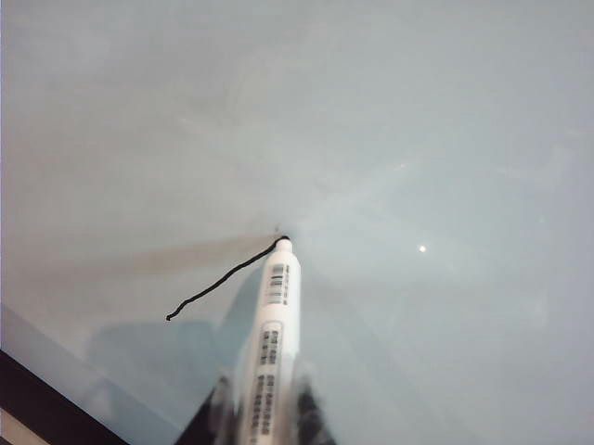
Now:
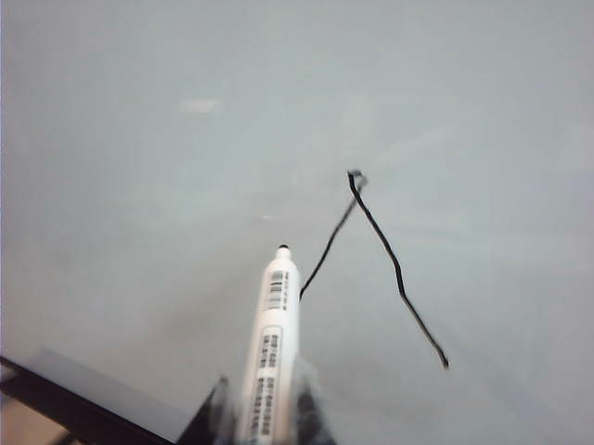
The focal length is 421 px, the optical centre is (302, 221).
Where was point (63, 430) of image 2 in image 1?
out of view
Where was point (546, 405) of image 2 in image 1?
out of view
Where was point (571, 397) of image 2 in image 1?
out of view
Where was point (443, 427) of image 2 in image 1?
out of view
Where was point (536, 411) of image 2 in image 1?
out of view
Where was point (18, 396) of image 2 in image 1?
out of view
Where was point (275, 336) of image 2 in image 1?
moved
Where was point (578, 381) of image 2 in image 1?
out of view
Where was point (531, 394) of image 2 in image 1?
out of view
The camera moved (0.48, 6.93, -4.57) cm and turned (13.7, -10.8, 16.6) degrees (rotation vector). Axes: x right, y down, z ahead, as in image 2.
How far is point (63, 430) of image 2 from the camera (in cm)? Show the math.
Same point in image 1: out of view, so can't triangulate
Depth ≈ 47.0 cm
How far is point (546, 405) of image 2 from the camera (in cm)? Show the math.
Same point in image 1: out of view, so can't triangulate
Depth ≈ 23.9 cm
